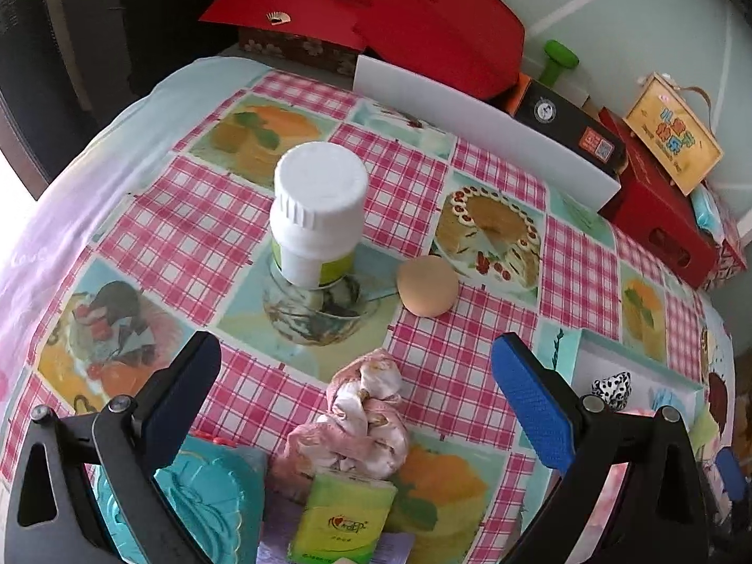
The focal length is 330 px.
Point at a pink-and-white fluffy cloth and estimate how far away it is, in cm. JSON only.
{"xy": [362, 434], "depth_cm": 16.7}
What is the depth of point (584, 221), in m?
0.323
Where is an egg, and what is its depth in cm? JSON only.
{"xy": [427, 281], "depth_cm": 24.3}
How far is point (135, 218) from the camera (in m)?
0.236
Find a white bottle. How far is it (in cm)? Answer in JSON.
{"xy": [321, 181], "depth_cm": 16.5}
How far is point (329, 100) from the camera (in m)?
0.354
